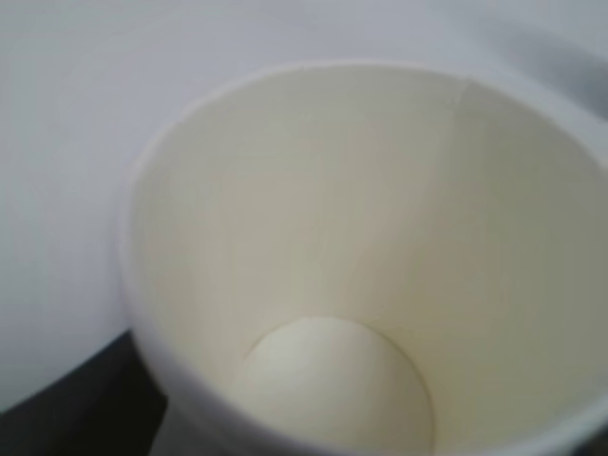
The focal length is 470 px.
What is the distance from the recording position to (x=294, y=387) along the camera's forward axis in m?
0.130

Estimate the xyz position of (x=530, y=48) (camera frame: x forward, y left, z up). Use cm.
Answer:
(29.5, -14.2, 10.2)

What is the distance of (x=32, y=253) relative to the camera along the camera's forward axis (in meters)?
0.156

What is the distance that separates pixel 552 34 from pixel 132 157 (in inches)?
11.06

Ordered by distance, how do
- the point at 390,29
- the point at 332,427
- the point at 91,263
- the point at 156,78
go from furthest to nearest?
the point at 390,29, the point at 156,78, the point at 91,263, the point at 332,427

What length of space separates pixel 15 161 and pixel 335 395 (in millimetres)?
154

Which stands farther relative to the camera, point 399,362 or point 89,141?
point 89,141

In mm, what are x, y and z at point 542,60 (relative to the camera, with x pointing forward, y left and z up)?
(285, -144, 92)

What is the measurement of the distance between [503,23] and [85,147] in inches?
10.98

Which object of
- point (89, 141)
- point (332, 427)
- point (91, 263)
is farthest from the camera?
point (89, 141)

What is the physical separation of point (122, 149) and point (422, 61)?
0.176 m

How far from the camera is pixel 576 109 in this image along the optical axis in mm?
245

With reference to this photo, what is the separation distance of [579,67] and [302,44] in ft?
0.544

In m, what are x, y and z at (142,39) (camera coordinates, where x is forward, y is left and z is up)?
(0.270, 0.092, 0.099)

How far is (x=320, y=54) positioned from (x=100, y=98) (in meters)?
0.122

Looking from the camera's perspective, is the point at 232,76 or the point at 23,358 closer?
the point at 23,358

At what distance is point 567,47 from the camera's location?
0.984ft

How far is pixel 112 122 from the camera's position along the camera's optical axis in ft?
0.694

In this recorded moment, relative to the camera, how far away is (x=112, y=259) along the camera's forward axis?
0.156 meters

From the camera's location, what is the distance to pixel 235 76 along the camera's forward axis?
0.248 m

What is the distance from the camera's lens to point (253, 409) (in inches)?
4.93

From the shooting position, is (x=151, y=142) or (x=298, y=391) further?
(x=151, y=142)

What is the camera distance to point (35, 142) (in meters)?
0.198
